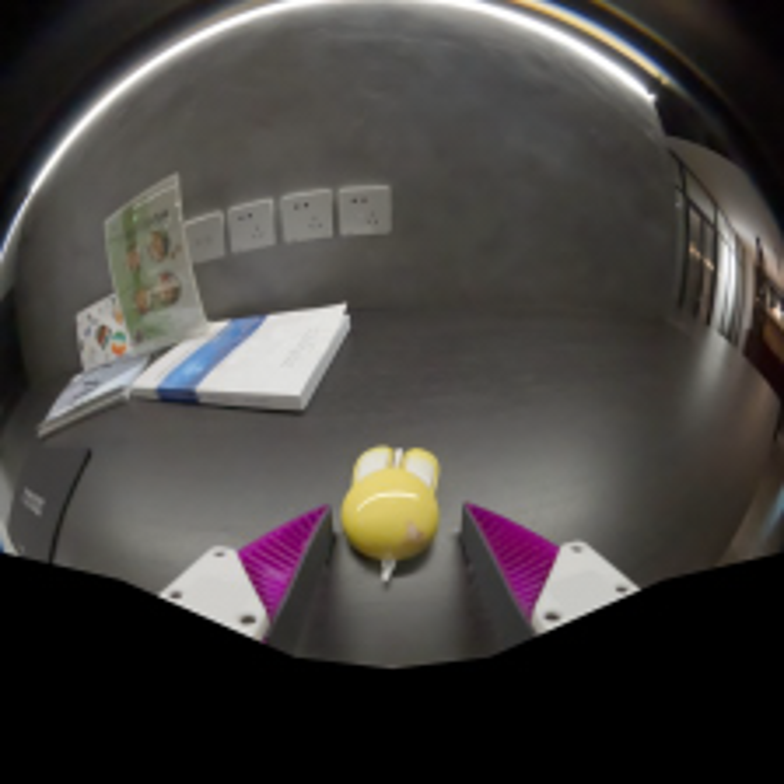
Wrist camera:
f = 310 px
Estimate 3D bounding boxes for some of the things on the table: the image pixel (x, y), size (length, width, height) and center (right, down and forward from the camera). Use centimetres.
- yellow computer mouse: [390, 509]; [8.5, 5.6, 4.1]; [0.0, 7.2, 18.6] cm

